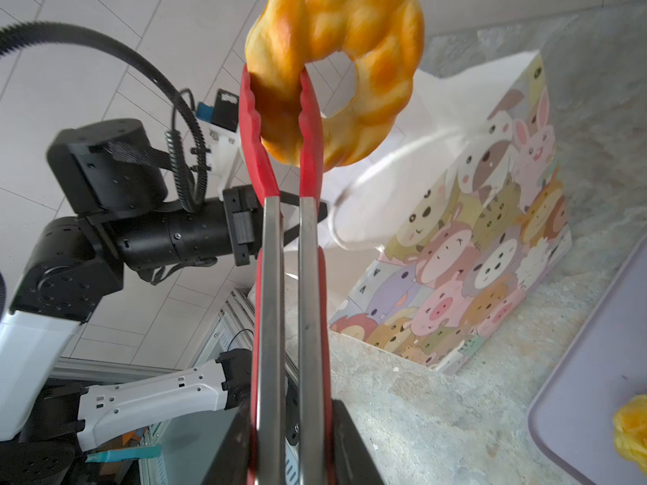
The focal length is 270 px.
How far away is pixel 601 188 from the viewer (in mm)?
381

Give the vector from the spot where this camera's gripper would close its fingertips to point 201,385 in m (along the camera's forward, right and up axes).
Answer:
(0.315, -0.185, -0.158)

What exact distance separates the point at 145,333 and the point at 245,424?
2.442 ft

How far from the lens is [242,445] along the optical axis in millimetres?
65

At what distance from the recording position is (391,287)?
21.9 centimetres

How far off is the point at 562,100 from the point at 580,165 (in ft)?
0.354

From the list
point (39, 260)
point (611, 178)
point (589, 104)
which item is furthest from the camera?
point (589, 104)

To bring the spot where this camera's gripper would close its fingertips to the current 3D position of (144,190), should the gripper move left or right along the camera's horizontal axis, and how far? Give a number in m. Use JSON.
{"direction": "left", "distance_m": 0.137}

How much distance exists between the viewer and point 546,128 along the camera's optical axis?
22.3cm

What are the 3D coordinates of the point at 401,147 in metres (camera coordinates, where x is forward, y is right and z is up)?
(0.263, 0.069, 0.079)

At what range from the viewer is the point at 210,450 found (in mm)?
585

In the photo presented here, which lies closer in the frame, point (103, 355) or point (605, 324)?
point (605, 324)

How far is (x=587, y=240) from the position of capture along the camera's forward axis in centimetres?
36.6

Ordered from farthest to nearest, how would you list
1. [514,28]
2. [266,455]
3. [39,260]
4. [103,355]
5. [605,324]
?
[103,355] → [514,28] → [605,324] → [39,260] → [266,455]

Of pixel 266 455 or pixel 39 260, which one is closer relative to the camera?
pixel 266 455

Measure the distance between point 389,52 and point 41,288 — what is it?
11.83 inches

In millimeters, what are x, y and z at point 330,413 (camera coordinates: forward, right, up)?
(75, 2, -46)

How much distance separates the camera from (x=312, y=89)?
141 mm

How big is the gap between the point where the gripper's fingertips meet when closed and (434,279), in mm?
190

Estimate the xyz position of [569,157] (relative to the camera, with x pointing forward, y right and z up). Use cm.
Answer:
(41.4, 32.4, 10.5)

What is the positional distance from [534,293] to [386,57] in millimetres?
359

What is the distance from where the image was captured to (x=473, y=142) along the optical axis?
0.194 m

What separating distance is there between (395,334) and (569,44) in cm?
51.3

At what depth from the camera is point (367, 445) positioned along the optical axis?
16.11 inches

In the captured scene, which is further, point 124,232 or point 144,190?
point 124,232

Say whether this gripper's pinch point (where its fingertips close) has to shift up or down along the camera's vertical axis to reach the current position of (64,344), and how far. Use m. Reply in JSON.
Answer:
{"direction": "down", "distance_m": 0.037}

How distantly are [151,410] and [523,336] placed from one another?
1.682ft
